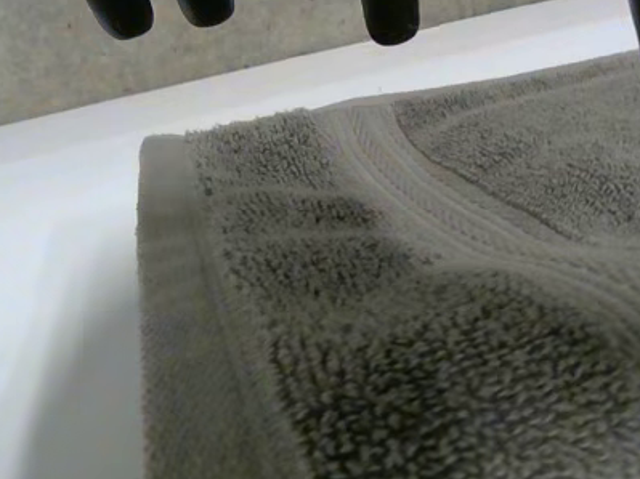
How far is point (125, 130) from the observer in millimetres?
475

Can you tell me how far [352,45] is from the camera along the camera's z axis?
58.8 cm

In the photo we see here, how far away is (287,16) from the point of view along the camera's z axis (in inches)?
22.74

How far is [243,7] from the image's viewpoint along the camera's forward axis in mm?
565

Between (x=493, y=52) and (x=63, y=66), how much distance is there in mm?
364

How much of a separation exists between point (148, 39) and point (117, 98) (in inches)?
2.34

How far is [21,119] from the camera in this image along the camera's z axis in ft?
1.85

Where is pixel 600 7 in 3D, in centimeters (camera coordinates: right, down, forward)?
(26.3, -21.9, 55.1)

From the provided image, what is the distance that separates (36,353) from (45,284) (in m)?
0.05

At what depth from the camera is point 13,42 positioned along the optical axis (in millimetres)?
540

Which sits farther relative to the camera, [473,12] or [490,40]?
[473,12]

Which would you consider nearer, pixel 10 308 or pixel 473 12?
pixel 10 308

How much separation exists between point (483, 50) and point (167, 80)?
282 mm

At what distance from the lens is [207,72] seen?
1.905ft

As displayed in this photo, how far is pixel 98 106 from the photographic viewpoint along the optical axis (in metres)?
0.56

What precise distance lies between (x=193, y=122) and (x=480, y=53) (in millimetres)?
228

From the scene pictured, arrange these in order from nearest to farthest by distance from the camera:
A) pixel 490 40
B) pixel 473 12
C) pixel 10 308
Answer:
1. pixel 10 308
2. pixel 490 40
3. pixel 473 12

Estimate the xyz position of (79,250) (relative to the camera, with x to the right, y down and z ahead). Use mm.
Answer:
(-110, 4, 306)

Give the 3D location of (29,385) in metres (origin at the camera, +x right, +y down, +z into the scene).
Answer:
(-0.097, 0.049, 0.229)

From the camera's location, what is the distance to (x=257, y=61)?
586 mm

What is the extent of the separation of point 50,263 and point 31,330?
0.168ft

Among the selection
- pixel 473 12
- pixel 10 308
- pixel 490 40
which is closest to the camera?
pixel 10 308

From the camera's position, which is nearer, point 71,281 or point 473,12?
point 71,281
